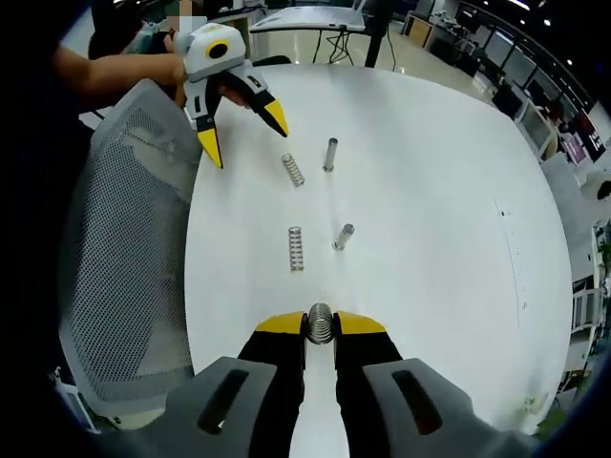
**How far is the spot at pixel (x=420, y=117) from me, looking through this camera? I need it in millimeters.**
~366 millimeters.

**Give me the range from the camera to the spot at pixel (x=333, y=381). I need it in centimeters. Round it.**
~19 centimeters.

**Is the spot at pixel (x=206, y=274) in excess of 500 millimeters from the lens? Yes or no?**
No.

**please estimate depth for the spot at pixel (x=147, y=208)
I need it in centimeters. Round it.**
~22 centimeters.

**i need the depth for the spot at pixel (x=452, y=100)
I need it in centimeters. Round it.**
~43 centimeters.

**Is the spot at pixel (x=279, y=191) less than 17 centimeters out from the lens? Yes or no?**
No.

